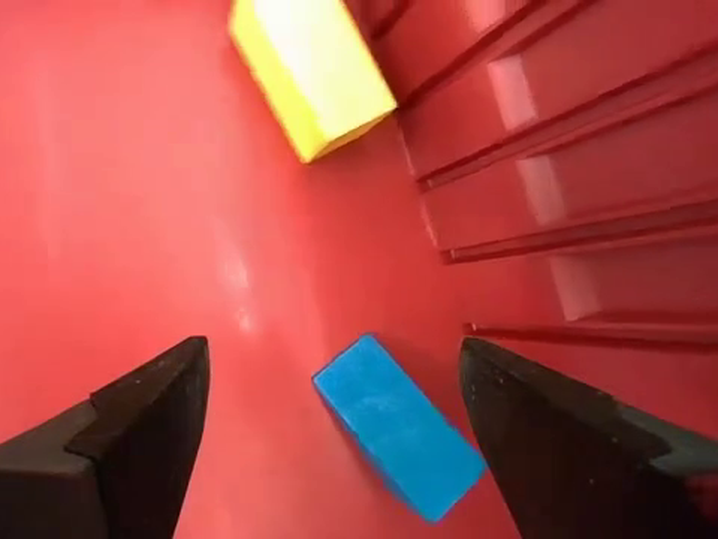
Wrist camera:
Report the distance the yellow block seen at (298, 39) lies ahead of the fingertips along the gripper's heading. Use millimeters. Return JSON. Answer: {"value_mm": 83}
Is the blue block seen at (431, 466) beyond where the jaws end up after a 30 millimetres advance along their pointing direction? Return JSON. Answer: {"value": true}
How far apart sideways are the gripper tips and the blue block seen at (431, 466), and in what direction? Use millimeters. Return JSON. Positive means left. Answer: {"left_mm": -40}
